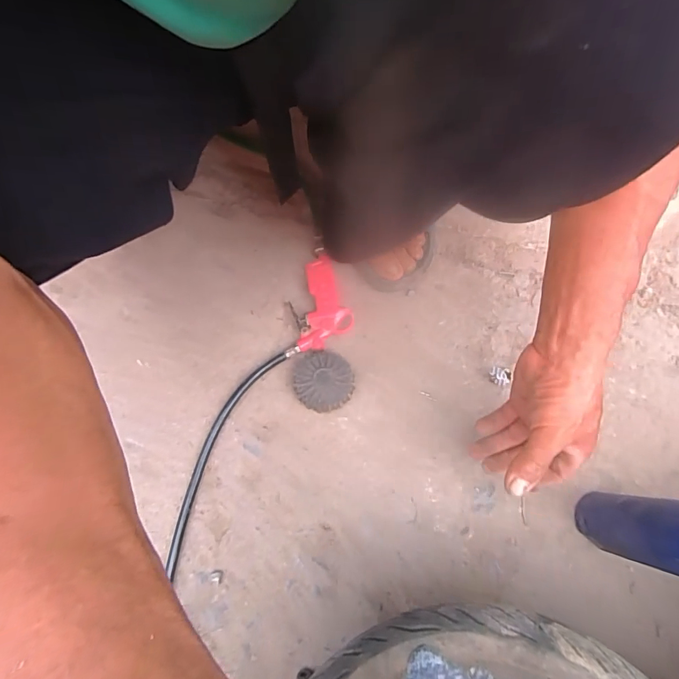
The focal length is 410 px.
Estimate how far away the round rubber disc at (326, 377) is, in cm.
49.0
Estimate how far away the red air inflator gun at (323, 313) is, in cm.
52.6
